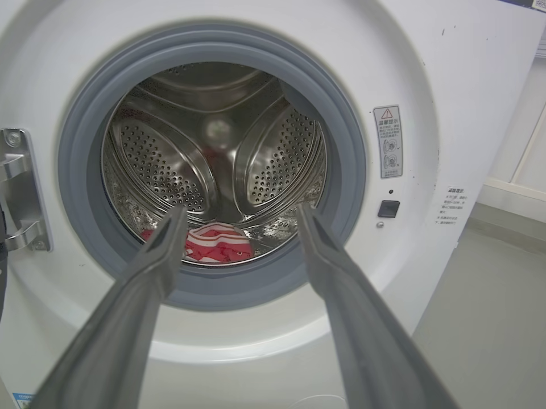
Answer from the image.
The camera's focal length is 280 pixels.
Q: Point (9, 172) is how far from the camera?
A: roughly 9.6 inches
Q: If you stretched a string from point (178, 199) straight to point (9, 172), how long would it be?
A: roughly 18.9 inches
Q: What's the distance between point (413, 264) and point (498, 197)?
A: roughly 67.5 inches
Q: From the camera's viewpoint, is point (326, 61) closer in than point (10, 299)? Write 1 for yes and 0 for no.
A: 1
